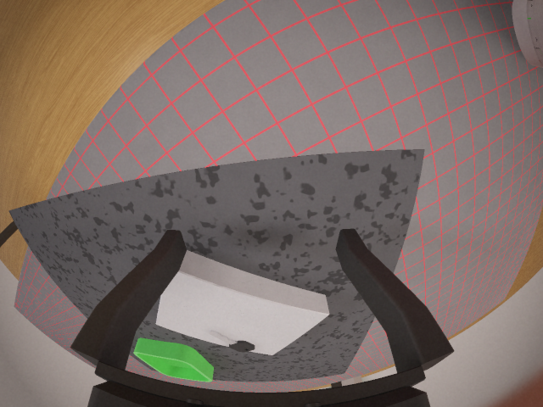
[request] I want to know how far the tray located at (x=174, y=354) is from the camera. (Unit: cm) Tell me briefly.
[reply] 22.2 centimetres.
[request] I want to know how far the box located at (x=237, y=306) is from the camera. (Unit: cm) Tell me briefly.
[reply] 14.7 centimetres.
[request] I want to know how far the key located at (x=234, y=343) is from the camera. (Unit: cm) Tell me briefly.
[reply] 17.8 centimetres.
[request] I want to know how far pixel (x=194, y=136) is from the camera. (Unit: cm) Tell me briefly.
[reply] 10.7 centimetres.
